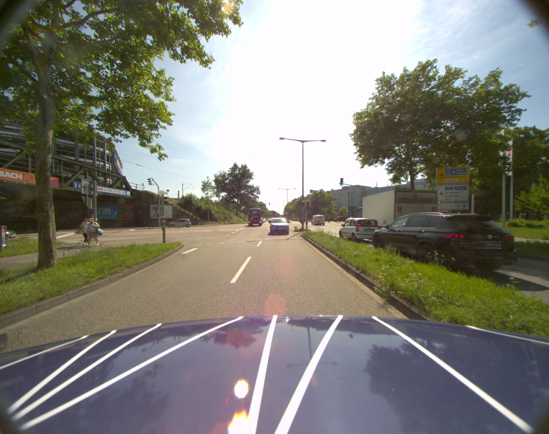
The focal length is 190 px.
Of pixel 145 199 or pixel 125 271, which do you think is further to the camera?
pixel 145 199

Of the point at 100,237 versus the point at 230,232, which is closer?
the point at 100,237

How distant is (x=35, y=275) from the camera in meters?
4.90

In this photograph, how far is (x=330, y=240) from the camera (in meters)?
11.3

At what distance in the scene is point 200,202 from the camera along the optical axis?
46.5 metres

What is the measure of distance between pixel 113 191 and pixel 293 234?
28.5 meters

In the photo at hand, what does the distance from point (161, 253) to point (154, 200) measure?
32356mm

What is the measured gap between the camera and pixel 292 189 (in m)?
57.7

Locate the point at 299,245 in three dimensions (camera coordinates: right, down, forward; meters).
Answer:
(1.41, 1.57, 11.45)

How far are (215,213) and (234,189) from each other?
23117 millimetres

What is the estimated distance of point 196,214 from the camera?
42310 mm

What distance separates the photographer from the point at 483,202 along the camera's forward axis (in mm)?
40921

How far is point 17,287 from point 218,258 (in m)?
5.18

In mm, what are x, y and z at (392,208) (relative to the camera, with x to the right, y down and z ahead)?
(7299, -659, 12062)

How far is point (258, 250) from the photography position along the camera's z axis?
9991mm

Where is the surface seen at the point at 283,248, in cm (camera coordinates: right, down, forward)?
(45, 157, 1054)

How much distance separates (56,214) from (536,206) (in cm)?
5322

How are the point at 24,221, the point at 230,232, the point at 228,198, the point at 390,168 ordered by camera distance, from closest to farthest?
the point at 390,168, the point at 230,232, the point at 24,221, the point at 228,198

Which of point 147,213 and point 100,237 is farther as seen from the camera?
point 147,213

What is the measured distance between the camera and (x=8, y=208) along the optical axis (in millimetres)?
25896

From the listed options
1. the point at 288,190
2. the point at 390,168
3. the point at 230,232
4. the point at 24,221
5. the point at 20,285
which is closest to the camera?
the point at 20,285

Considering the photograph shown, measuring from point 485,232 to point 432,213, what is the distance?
7.53 metres

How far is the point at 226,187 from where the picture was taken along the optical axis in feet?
216
